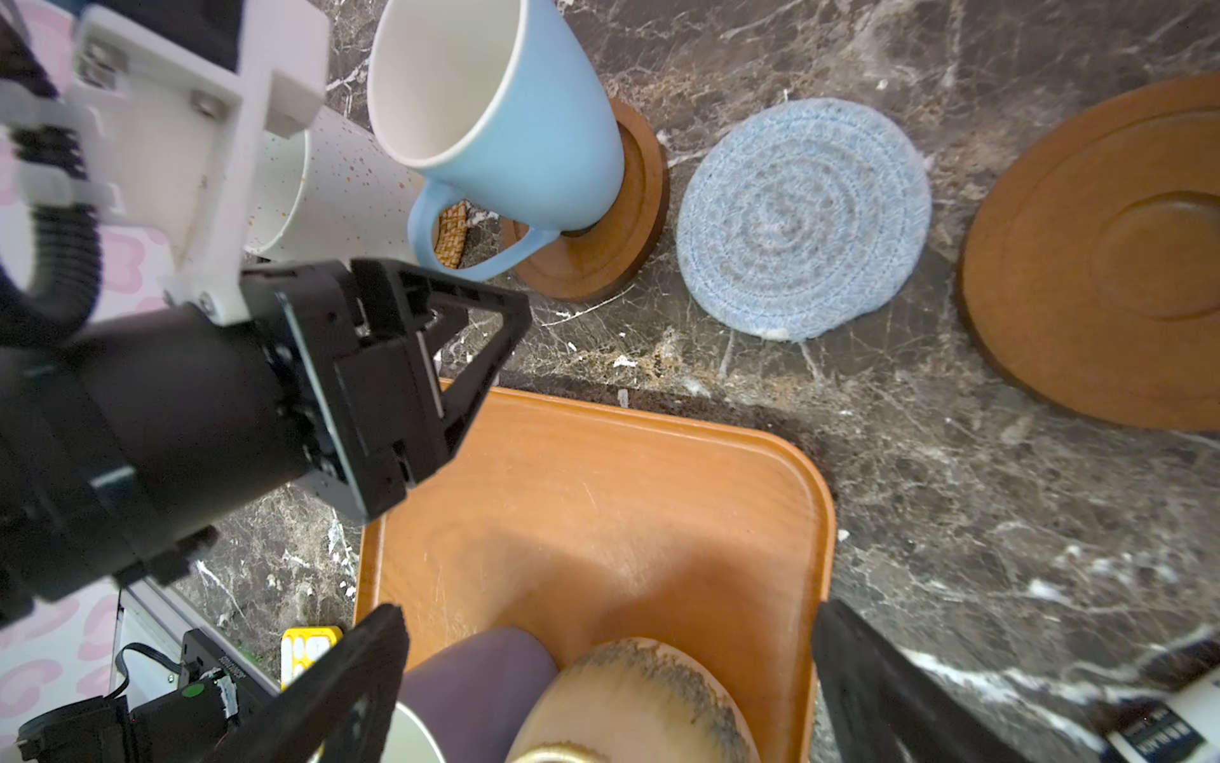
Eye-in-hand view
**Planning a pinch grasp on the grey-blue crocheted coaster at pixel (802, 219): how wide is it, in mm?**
~110 millimeters

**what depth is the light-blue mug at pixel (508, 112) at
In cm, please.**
~15.0 centimeters

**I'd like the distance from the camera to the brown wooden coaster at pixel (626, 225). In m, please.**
~0.236 meters

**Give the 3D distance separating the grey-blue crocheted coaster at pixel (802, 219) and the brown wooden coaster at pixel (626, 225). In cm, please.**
~8.8 centimeters

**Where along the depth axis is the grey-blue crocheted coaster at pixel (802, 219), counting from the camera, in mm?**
~198 millimeters

